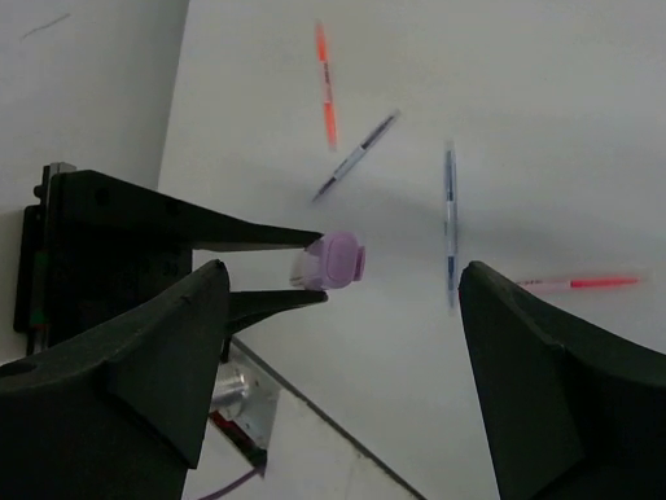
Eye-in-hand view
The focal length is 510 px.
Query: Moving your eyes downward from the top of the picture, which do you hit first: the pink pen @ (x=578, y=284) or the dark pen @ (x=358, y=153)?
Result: the dark pen
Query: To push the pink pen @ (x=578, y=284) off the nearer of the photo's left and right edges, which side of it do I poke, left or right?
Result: left
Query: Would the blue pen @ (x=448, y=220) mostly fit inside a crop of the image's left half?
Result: no
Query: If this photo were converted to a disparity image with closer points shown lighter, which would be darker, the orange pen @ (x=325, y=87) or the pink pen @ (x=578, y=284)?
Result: the orange pen
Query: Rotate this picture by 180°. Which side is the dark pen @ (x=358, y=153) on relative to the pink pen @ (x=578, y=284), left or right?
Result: right
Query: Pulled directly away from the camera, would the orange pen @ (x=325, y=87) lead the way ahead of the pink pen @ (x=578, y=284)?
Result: yes
